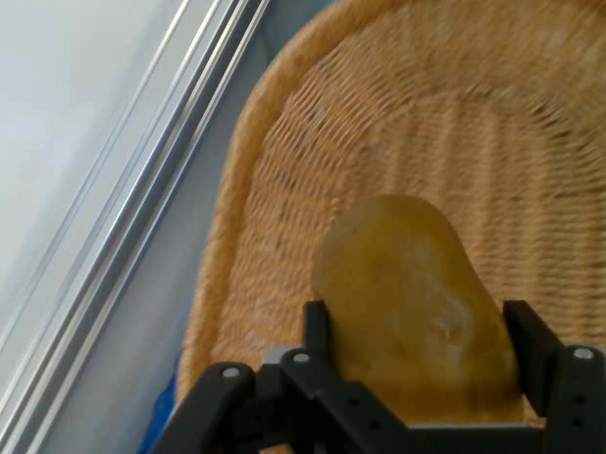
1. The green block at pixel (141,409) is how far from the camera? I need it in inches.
The camera can't see the green block from here.
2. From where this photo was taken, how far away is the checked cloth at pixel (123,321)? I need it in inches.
I don't see a checked cloth.
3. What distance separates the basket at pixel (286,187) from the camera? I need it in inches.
Somewhere near 15.4 inches.
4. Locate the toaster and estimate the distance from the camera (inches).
I can't see the toaster here.
